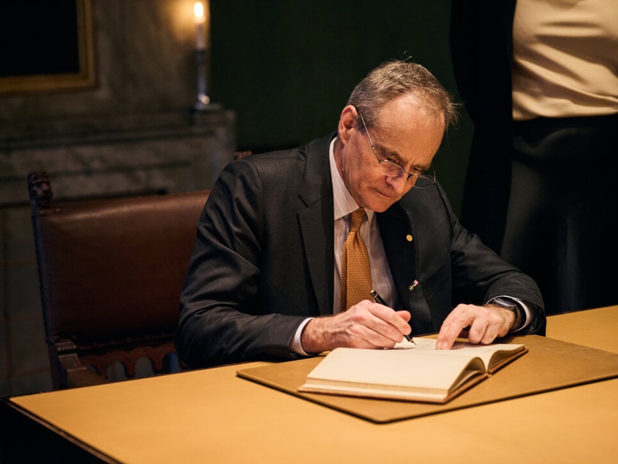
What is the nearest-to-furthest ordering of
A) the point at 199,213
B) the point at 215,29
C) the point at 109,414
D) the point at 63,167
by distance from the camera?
the point at 109,414
the point at 199,213
the point at 63,167
the point at 215,29

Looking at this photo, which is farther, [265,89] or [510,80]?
[265,89]

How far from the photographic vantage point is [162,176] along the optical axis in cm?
458

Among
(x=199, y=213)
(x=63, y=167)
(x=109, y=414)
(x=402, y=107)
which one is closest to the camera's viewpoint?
(x=109, y=414)

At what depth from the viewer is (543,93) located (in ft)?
9.53

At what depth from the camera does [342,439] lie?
143 cm

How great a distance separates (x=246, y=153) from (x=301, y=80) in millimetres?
2725

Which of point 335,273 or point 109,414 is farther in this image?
point 335,273

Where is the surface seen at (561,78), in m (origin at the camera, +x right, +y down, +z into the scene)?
(0.74, -0.45, 2.86)

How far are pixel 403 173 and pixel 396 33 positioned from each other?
3.17 meters

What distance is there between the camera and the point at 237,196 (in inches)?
88.8

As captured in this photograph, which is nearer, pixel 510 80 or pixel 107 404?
pixel 107 404

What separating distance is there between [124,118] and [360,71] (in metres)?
1.48

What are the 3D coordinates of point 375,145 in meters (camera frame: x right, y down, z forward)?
(0.15, -0.19, 2.20)

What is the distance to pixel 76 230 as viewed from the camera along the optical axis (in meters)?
2.43

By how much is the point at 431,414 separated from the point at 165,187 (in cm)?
323

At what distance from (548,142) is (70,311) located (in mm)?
1467

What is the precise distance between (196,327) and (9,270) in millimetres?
2365

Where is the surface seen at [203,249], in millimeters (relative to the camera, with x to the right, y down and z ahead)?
(-236, 40, 2199)

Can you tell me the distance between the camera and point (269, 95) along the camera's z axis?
5255mm

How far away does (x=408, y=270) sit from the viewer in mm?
2377

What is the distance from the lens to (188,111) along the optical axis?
4.64 m

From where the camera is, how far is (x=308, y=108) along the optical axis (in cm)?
533
